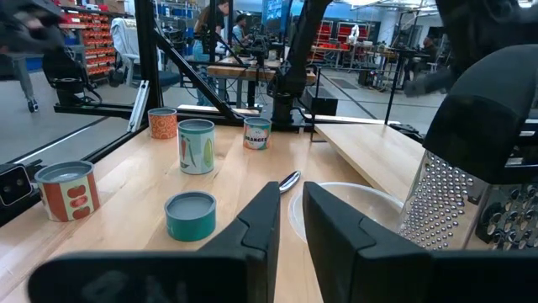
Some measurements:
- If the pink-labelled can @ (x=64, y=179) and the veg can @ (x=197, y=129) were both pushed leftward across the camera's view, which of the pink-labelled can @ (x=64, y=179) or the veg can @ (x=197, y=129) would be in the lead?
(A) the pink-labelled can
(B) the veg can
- A
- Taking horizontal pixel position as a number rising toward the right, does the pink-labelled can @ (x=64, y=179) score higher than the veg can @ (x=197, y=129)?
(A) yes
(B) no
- B
